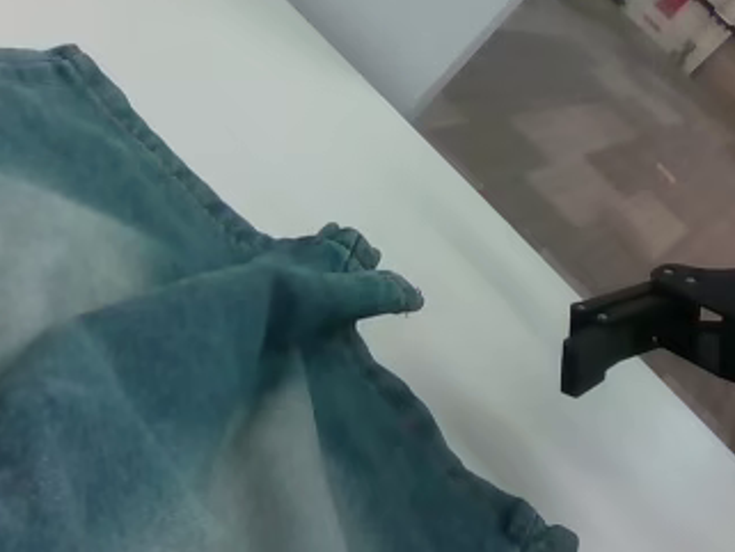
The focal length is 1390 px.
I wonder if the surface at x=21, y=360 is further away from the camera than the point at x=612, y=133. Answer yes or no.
No
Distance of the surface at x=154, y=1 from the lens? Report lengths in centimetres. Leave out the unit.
72
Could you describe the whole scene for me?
A crumpled piece of blue denim with pale faded patches is spread over a white tabletop, with a fold of it sticking up near the middle. A black mechanical gripper part comes in from the right side. Beyond the edge of the table is a patchy brownish-grey floor, with some blurry items in the top right corner.
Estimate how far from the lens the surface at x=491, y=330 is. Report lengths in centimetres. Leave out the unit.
70
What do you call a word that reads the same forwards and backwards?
A palindrome
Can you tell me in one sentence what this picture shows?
A piece of faded blue-green denim lies on a white surface, with a black gripper finger reaching in from the right.
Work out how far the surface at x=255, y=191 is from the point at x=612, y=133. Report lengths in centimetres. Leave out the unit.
398
